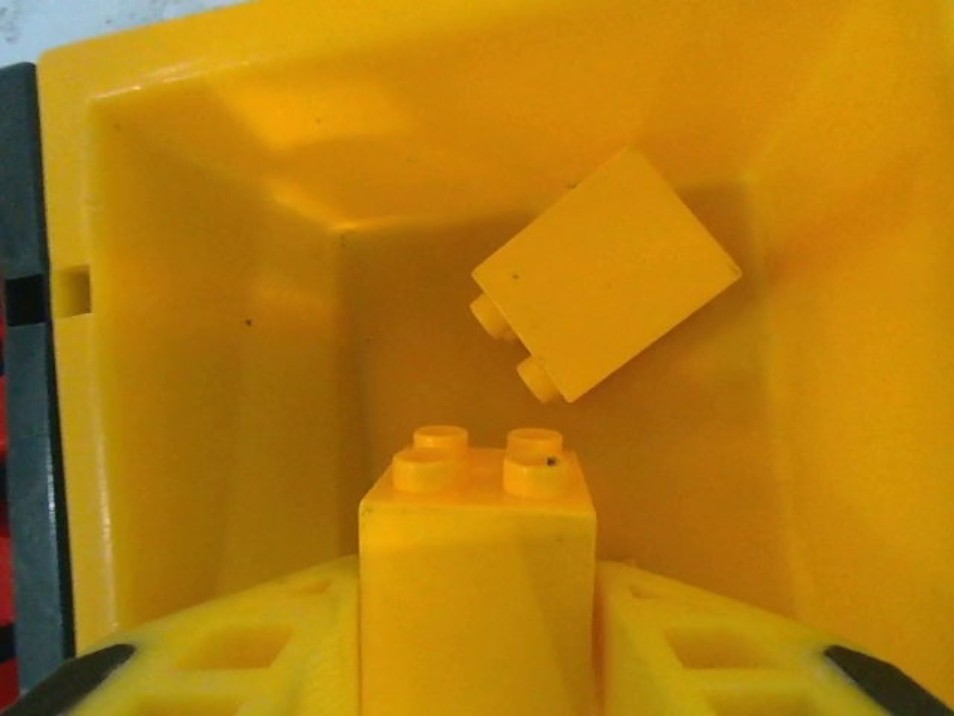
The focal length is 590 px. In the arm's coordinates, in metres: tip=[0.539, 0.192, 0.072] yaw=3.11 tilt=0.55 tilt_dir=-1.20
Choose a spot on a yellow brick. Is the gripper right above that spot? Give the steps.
Yellow brick: at (477, 575)
Where the gripper would land: (480, 589)
Error right in the picture: about 0.004 m
Error up in the picture: about 0.007 m
Picture right, in the arm's axes = (cos(yaw), sin(yaw)) = (cos(3.11), sin(3.11)) = (-1.000, 0.032)
Picture up, in the arm's axes = (-sin(yaw), cos(yaw)) = (-0.032, -1.000)
Move = error right * picture right + error up * picture up = 0.004 * (-1.000, 0.032) + 0.007 * (-0.032, -1.000) = (-0.004, -0.007) m
Target = tip + move = (0.539, 0.192) + (-0.004, -0.007) = (0.535, 0.185) m
Distance to move = sqrt((-0.004)^2 + (-0.007)^2) = 0.008 m
Lined up (within 0.02 m)? 0.008 < 0.02, so yes
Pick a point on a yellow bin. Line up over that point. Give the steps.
Yellow bin: at (193, 299)
Where the gripper would land: (480, 589)
Error right in the picture: about -0.048 m
Error up in the picture: about 0.046 m
Picture right, in the arm's axes = (cos(yaw), sin(yaw)) = (cos(3.11), sin(3.11)) = (-1.000, 0.032)
Picture up, in the arm's axes = (-sin(yaw), cos(yaw)) = (-0.032, -1.000)
Move = error right * picture right + error up * picture up = -0.048 * (-1.000, 0.032) + 0.046 * (-0.032, -1.000) = (0.047, -0.048) m
Target = tip + move = (0.539, 0.192) + (0.047, -0.048) = (0.586, 0.144) m
Distance to move = sqrt(0.047^2 + (-0.048)^2) = 0.067 m
Lined up before moving (within 0.02 m)? 0.067 >= 0.02, so no
